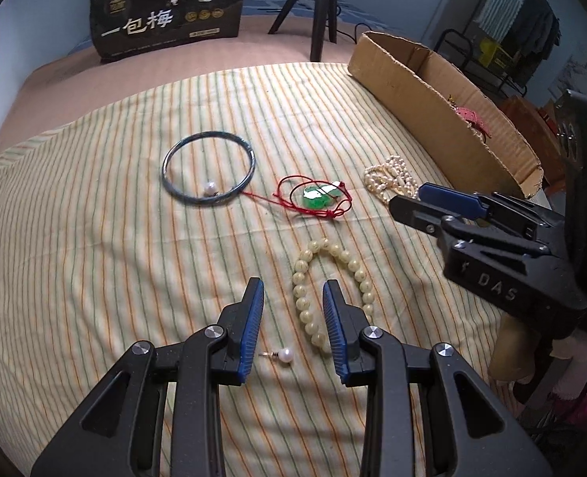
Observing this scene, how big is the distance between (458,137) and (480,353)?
0.187 meters

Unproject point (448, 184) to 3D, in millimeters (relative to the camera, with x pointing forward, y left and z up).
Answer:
(202, -153, 51)

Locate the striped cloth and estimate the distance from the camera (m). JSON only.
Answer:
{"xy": [93, 251], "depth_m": 0.120}

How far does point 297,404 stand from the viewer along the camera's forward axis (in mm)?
113

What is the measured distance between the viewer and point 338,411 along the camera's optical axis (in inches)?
4.47

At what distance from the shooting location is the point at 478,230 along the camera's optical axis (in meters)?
0.099

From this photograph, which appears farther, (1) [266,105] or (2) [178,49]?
(2) [178,49]

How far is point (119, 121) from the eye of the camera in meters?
0.166

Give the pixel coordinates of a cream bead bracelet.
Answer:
(330, 279)

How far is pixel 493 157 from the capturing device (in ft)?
0.465

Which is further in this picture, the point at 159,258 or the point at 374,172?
the point at 374,172

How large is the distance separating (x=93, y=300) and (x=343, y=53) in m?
0.442

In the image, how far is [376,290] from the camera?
147 millimetres

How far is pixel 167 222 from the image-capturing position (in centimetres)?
14.0

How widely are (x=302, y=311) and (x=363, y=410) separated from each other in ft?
0.245

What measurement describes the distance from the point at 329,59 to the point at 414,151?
7.90 inches

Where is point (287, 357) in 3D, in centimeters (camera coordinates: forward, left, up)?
(12.1, 0.3, -6.4)

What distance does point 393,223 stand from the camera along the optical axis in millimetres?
170

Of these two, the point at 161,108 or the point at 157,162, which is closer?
the point at 157,162
